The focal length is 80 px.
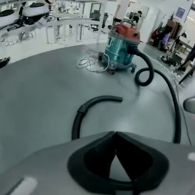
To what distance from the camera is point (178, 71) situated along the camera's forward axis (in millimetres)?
1141

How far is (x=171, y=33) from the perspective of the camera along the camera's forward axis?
180.7cm

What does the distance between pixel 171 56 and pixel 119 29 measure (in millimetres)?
1491

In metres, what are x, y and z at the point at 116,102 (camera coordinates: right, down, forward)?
(0.126, 0.036, 0.544)

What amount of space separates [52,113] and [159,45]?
3.943 m

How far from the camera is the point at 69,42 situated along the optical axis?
60.21 inches

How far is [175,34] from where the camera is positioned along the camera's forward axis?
1753 mm

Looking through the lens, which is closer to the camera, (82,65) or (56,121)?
(56,121)

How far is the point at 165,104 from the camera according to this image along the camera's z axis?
57.2 cm

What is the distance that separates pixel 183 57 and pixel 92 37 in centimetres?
417.4

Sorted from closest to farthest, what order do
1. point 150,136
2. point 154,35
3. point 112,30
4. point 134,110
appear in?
point 150,136 < point 134,110 < point 112,30 < point 154,35

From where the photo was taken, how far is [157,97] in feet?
2.031

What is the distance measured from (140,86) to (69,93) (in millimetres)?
599

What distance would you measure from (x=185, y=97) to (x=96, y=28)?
5017 millimetres

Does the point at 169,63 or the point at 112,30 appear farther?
the point at 169,63

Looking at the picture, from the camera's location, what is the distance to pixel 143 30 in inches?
99.91

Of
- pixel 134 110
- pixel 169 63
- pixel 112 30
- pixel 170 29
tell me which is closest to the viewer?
pixel 134 110

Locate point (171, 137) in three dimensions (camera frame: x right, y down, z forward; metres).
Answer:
(0.471, 0.282, 0.391)

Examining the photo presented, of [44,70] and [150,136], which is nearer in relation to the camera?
[150,136]

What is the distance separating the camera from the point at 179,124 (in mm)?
418

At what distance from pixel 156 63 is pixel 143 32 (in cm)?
274.5

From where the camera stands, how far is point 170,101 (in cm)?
59.9

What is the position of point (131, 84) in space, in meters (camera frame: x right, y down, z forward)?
(0.298, -0.114, 0.687)
